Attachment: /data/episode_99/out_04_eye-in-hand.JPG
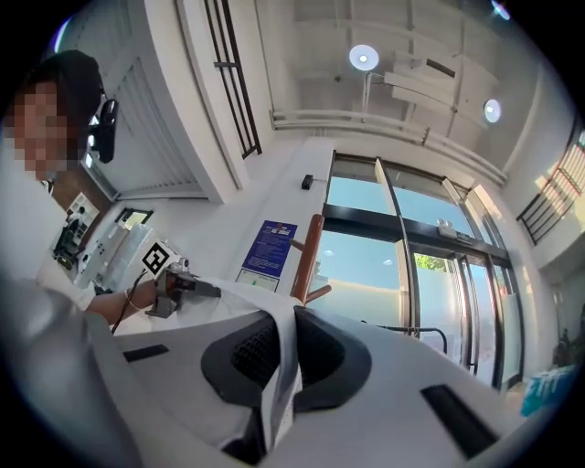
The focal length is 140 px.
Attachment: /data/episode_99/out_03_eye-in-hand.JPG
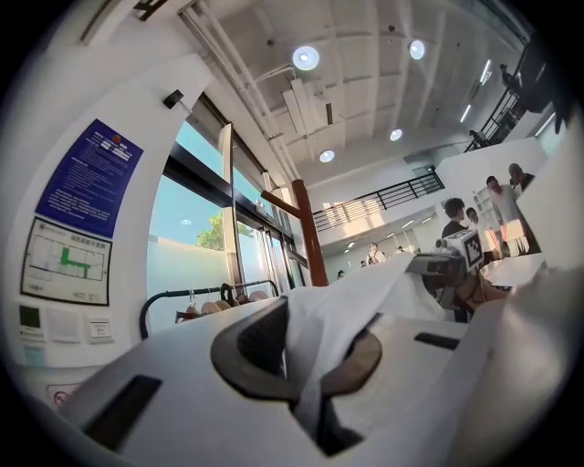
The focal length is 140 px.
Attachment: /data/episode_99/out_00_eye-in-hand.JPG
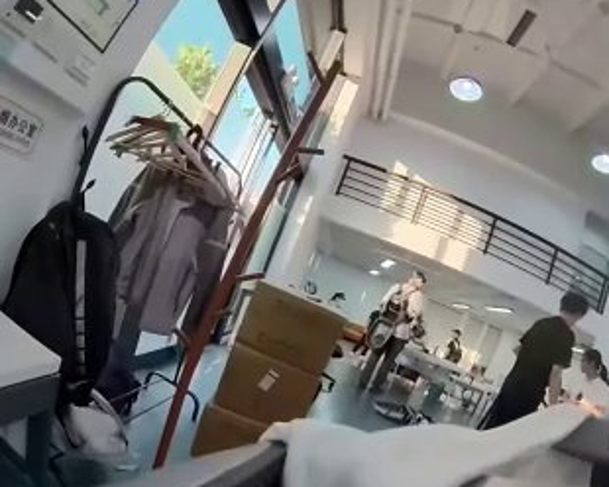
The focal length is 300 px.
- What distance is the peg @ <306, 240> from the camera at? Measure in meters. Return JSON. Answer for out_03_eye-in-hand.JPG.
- {"value_m": 0.26}
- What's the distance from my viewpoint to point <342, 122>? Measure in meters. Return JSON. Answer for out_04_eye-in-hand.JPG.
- {"value_m": 2.17}
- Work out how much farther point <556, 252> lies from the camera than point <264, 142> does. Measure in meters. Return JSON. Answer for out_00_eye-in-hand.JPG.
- {"value_m": 2.30}
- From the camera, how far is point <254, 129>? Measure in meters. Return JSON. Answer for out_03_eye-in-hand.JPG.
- {"value_m": 2.68}
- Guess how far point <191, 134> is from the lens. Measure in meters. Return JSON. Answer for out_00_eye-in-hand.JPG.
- {"value_m": 1.24}
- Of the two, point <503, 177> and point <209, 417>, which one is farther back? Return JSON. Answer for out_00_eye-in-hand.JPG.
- {"value": "point <503, 177>"}
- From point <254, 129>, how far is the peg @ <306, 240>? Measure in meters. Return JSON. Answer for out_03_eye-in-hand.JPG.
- {"value_m": 3.48}
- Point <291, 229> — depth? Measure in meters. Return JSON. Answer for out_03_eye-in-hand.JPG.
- {"value_m": 4.30}
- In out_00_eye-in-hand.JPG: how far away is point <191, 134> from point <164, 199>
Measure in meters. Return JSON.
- {"value_m": 0.31}
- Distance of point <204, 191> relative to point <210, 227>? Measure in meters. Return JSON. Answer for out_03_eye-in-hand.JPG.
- {"value_m": 0.38}
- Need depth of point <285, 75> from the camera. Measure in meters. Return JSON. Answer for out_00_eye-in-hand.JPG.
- {"value_m": 2.55}
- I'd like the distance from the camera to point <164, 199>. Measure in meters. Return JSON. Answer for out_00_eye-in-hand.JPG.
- {"value_m": 1.27}
